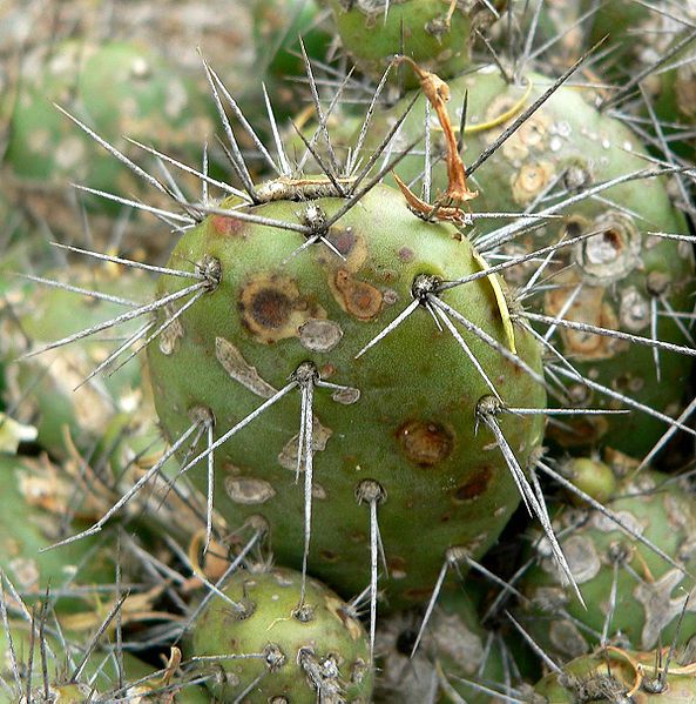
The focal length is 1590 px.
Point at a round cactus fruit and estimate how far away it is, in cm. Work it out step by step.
Pixel: (350, 383)
Edge pixels: (227, 203), (473, 556)
Span in pixels = √((473 - 227)² + (556 - 203)²) = 430 px
Real span ≈ 4.8 cm
Distance = focal length · real span / span in pixels = 1590 · 4.8 / 430 = 17.7 cm
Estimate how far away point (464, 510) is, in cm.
19.1
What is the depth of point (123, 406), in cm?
24.2
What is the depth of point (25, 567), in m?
0.23
